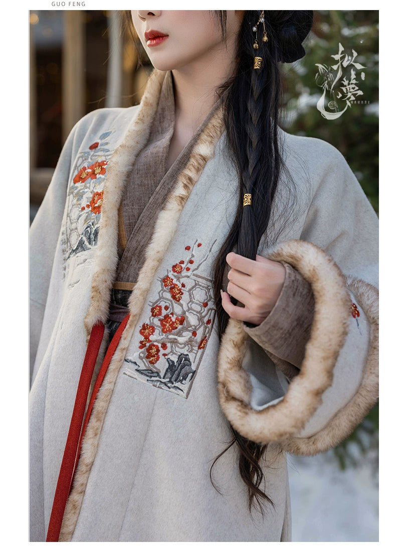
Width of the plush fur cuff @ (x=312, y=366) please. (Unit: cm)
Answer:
24
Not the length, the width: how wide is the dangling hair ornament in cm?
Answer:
2
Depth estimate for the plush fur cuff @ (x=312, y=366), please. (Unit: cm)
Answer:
107
